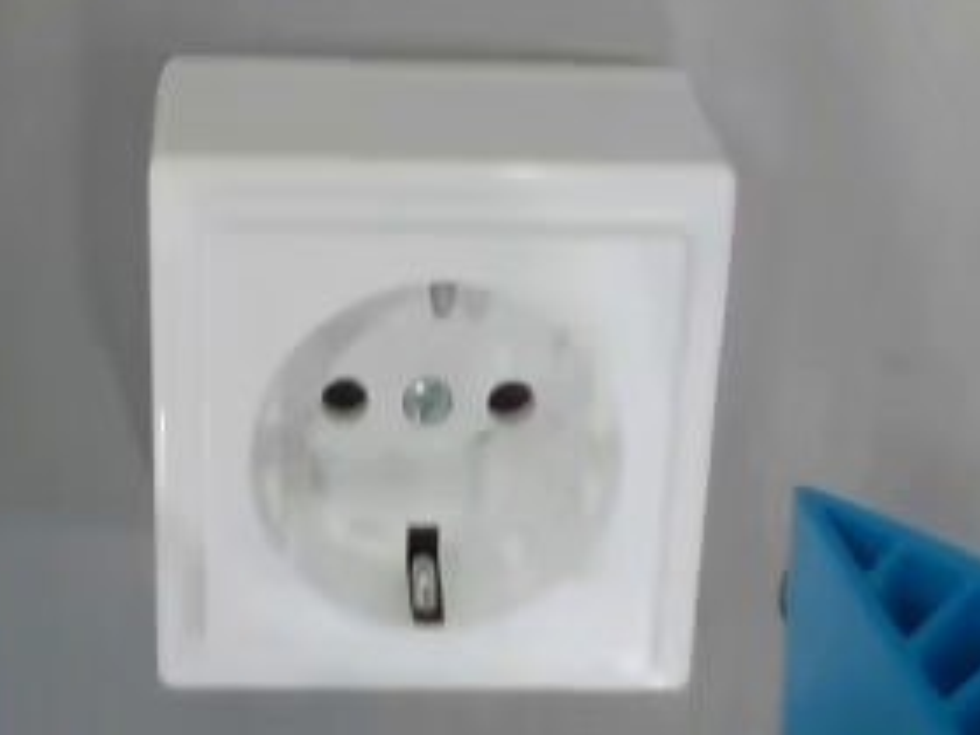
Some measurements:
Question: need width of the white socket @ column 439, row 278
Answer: approx. 6.1cm

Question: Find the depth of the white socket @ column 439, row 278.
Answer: approx. 22.1cm

